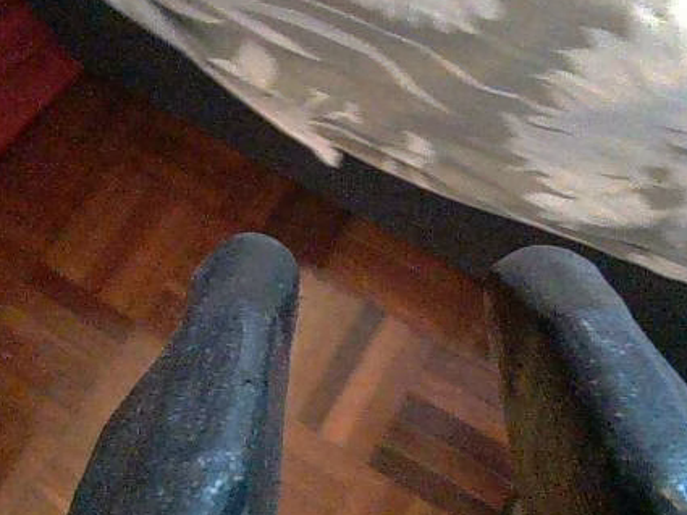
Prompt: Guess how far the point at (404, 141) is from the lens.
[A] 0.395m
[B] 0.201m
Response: A

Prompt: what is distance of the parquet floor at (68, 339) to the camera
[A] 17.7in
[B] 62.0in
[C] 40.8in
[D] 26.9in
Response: D

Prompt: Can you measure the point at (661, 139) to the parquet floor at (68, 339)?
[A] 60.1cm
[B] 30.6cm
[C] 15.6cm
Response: A

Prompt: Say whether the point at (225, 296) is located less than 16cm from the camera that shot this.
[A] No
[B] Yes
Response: B

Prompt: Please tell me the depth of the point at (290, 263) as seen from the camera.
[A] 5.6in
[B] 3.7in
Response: B

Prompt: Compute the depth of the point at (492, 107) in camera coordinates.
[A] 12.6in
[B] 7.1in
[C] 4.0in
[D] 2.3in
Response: A

